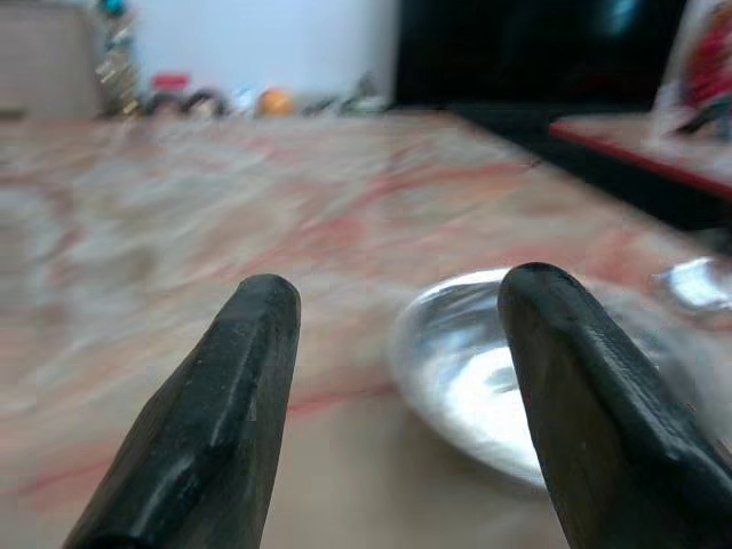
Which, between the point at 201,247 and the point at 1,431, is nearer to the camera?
the point at 1,431

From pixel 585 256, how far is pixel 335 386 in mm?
266

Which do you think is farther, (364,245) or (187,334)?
(364,245)

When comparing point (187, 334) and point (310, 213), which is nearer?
point (187, 334)

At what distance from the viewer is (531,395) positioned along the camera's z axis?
85mm

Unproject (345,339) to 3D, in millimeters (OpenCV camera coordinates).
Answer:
(-15, 41, 290)

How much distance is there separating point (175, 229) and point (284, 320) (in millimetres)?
383

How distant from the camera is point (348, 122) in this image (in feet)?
2.938

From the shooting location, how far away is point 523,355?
9.0 centimetres

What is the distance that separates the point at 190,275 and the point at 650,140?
0.840 metres

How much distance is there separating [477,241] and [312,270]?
155 mm

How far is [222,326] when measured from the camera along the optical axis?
75 millimetres

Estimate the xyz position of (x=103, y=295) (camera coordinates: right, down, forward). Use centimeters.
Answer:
(-18.9, 1.6, 32.9)

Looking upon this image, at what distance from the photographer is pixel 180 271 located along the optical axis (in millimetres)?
361

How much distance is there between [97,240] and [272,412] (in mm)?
402

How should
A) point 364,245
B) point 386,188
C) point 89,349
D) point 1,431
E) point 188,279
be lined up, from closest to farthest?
point 1,431 → point 89,349 → point 188,279 → point 364,245 → point 386,188

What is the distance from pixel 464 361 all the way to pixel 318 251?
0.618 feet

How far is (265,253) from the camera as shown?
39.2cm

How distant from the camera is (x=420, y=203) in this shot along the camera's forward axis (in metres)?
0.506

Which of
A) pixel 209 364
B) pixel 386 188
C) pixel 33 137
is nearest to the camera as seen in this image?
pixel 209 364

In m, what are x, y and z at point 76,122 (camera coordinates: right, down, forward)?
(-0.527, -0.270, 0.829)

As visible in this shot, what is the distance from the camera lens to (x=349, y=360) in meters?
0.271

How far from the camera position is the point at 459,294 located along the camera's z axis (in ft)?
0.849
